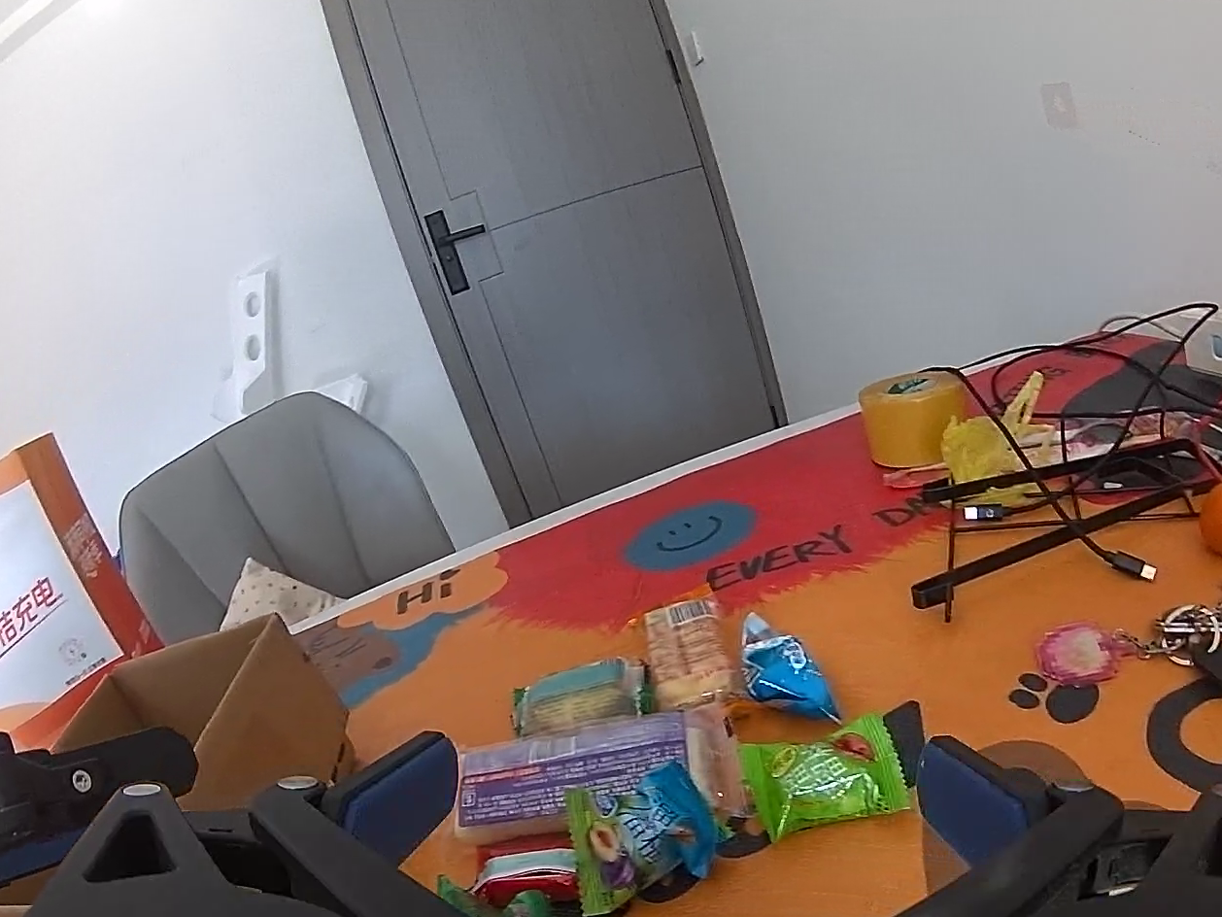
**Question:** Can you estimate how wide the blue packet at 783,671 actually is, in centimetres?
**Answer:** 2.9cm.

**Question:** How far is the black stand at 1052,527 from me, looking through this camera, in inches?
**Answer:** 15.0in.

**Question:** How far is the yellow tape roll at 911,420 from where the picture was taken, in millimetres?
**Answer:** 476mm.

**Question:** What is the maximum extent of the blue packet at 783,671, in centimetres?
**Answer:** 4.9cm.

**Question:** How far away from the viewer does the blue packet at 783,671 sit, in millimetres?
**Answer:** 307mm.

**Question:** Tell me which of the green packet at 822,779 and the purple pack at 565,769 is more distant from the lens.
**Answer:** The purple pack.

